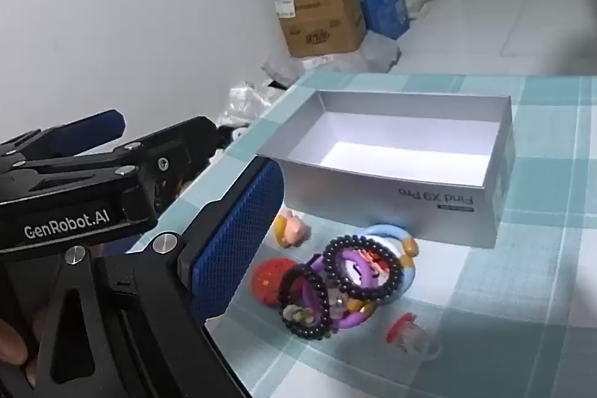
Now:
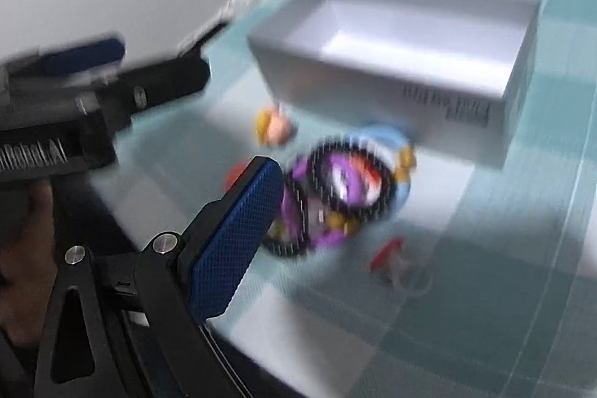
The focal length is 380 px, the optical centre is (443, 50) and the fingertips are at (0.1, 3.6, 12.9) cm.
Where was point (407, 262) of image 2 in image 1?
[419, 332]
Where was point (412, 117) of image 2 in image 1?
[409, 212]
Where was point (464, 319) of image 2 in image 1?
[473, 374]
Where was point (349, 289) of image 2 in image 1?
[370, 360]
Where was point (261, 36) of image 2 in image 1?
[269, 153]
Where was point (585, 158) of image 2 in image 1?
[567, 227]
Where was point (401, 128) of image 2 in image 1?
[401, 223]
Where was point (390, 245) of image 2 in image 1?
[402, 320]
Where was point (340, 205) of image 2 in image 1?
[355, 290]
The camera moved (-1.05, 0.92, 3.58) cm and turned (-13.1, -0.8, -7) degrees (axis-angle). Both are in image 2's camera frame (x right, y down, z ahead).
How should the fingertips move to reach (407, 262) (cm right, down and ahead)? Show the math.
Match in image 1: (419, 332)
Lens distortion: too large to triangulate
Estimated depth ≈ 17.1 cm
Right of the camera ≈ -1.8 cm
Down from the camera ≈ 10.8 cm
Offset = (right, down, depth) − fingertips = (-1.8, 10.8, 17.1) − (0.1, 3.6, 12.9) = (-1.9, 7.2, 4.2) cm
Between the fingers? no
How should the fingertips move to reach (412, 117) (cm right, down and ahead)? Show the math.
Match in image 1: (409, 212)
Lens distortion: small
With the camera's turn undone = (409, 212) rotated by (13.1, 0.8, 7) degrees = (403, 112)
Parallax in x = 403 − 412 = -9 px, too small to triangulate
Estimated depth ≈ 21.0 cm
Right of the camera = (x − centre x) × depth ÷ focal length = (412 − 443) × 21.0 ÷ 380 = -1.7 cm
Down from the camera = (y − centre y) × depth ÷ focal length = (117 − 50) × 21.0 ÷ 380 = 3.7 cm
Offset = (right, down, depth) − fingertips = (-1.7, 3.7, 21.0) − (0.1, 3.6, 12.9) = (-1.8, 0.1, 8.1) cm
Between the fingers? no
